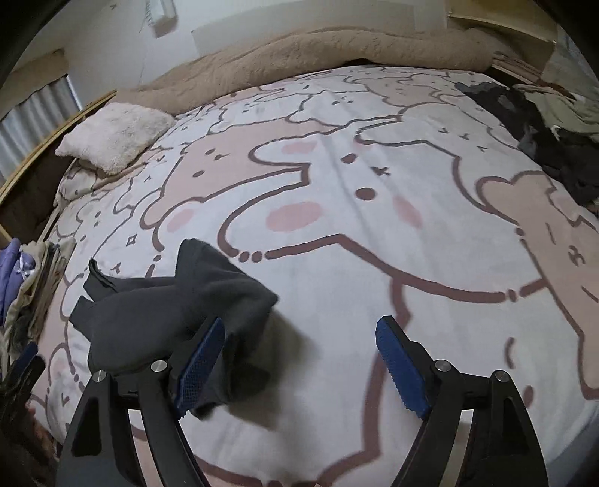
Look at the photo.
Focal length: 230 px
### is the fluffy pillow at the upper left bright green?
No, it's pale, off-white.

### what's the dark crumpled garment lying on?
It's on a bed covered with a cartoon animal print sheet.

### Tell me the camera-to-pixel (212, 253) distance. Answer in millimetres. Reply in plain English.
The distance between the lens and pixel (212, 253) is 166 mm.

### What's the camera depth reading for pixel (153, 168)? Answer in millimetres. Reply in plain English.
In this image, the depth of pixel (153, 168) is roughly 474 mm.

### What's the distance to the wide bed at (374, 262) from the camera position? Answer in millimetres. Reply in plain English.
The wide bed at (374, 262) lies at roughly 197 mm from the camera.

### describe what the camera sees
A two-jaw gripper is over a bed with a cartoon-print sheet, with a crumpled dark garment near the left jaw, a pillow, and more clothes along the sides.

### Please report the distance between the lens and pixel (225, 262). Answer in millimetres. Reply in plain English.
The depth of pixel (225, 262) is 165 mm.

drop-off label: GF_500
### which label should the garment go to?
It should go to GF_500.

